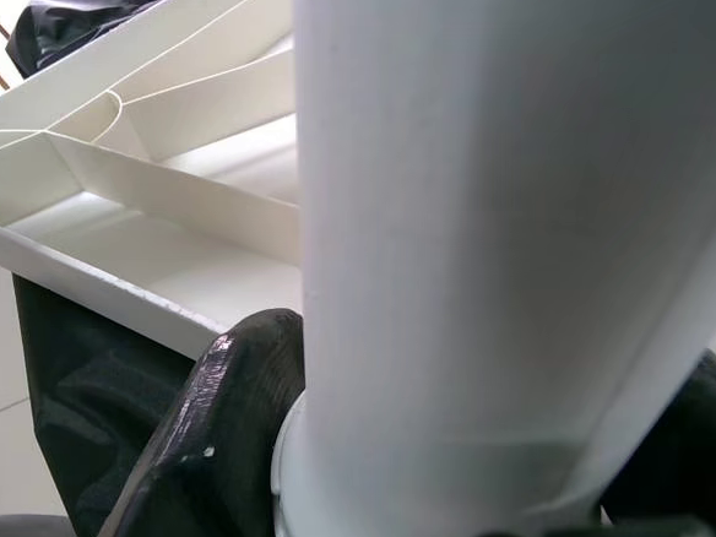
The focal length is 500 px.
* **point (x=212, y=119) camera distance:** 0.225 meters
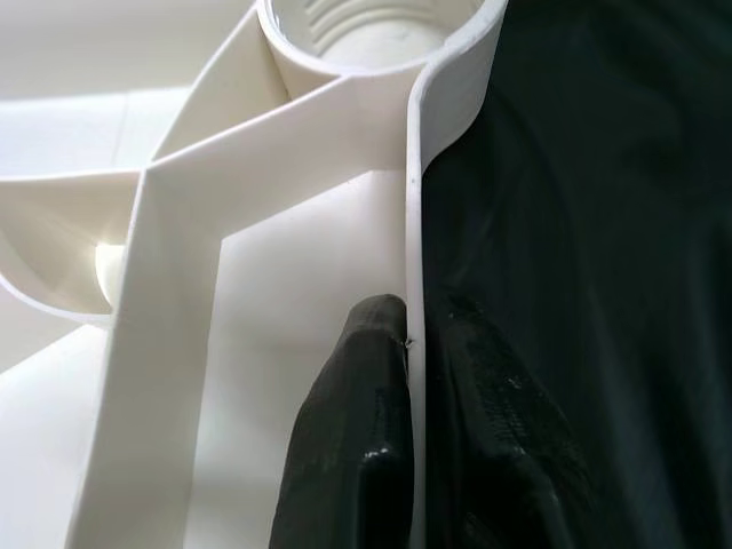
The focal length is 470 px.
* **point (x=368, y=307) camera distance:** 0.085 meters
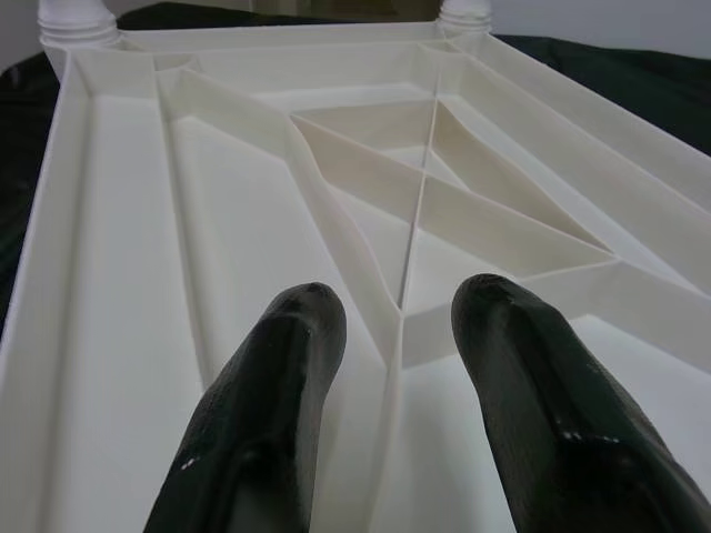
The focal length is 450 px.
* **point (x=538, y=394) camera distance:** 0.063 meters
